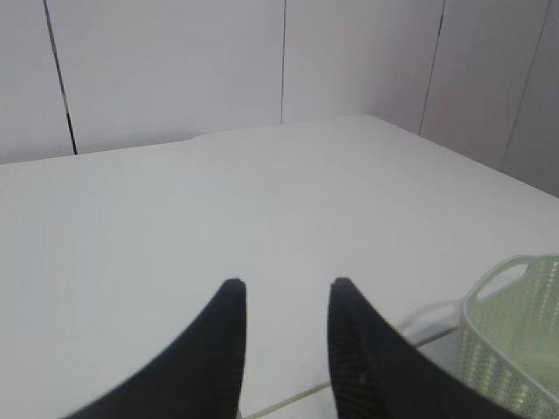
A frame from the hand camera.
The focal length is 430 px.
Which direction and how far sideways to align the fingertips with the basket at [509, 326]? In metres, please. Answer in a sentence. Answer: The left/right displacement of the basket relative to the tool tip is 0.183 m to the right.
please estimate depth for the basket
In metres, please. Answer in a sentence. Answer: The camera is separated from the basket by 0.352 m.
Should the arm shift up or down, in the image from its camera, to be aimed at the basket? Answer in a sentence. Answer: Going by the hand-eye camera, the hand must shift toward the basket down.
